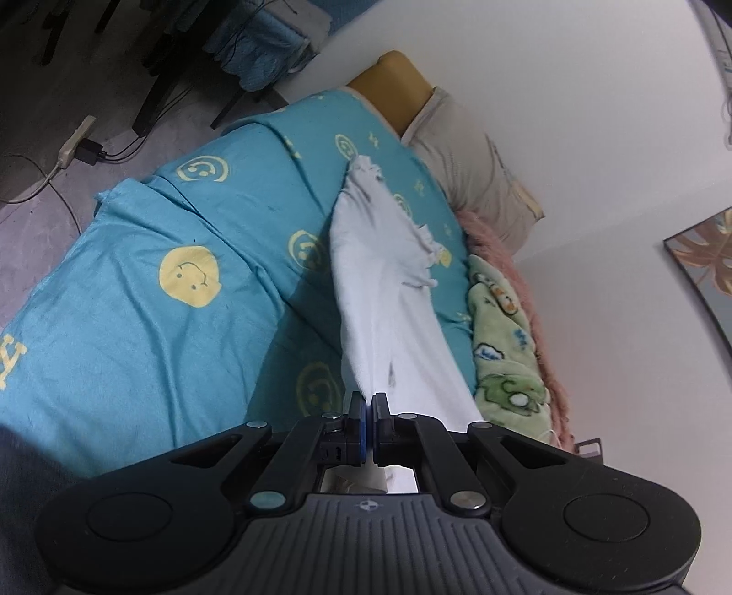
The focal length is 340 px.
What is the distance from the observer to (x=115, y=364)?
0.732 ft

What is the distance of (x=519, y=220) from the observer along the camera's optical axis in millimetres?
1232

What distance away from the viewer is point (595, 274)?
1.182 meters

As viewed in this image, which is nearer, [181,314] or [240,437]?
[240,437]

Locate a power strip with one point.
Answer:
(76, 141)

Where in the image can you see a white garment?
[388,292]

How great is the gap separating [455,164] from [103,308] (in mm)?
1101

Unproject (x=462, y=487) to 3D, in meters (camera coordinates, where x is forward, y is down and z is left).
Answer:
(0.064, 0.036, -0.019)

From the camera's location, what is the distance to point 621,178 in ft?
3.659

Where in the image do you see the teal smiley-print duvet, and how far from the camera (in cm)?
[137, 330], 24.9 cm

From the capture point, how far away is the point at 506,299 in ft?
3.047

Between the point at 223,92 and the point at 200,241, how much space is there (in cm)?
109.0

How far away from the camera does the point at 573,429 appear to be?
885 millimetres

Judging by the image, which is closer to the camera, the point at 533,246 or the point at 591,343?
the point at 591,343

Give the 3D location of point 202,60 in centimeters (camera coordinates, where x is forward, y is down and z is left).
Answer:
(78.8, -85.8, 56.0)

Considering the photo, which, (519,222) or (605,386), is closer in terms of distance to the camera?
(605,386)

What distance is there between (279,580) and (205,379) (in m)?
0.282

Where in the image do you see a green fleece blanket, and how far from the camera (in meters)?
(508, 348), 0.863 meters

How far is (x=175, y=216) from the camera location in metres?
0.316

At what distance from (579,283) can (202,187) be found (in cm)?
137.1

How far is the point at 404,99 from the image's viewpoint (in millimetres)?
997
